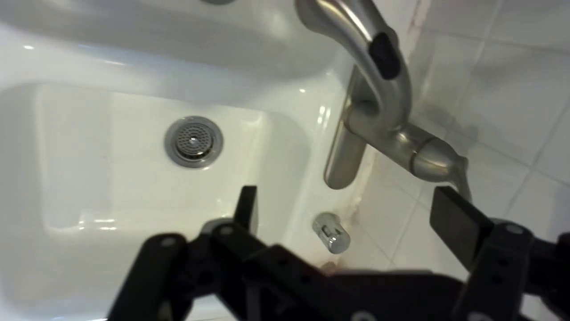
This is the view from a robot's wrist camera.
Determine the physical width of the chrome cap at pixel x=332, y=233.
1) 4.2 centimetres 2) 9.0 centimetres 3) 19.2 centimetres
1
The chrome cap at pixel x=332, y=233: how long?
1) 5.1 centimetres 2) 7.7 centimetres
2
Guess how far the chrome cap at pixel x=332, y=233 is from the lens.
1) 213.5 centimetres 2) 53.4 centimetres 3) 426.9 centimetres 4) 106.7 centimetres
2
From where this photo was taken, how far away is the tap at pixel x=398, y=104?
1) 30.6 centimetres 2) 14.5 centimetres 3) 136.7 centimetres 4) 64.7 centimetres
1
